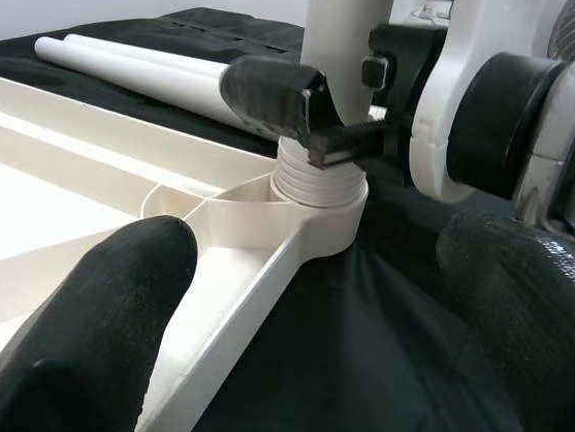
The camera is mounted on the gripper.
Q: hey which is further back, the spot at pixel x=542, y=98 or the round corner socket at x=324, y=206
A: the round corner socket at x=324, y=206
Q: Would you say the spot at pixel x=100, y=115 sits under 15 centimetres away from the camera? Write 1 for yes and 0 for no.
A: 0
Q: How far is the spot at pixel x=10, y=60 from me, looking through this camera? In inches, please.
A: 14.4 inches
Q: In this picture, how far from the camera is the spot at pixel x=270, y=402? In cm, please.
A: 15.4 centimetres
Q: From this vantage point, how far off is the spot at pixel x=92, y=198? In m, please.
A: 0.229 metres
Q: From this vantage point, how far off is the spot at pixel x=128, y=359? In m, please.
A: 0.064 metres
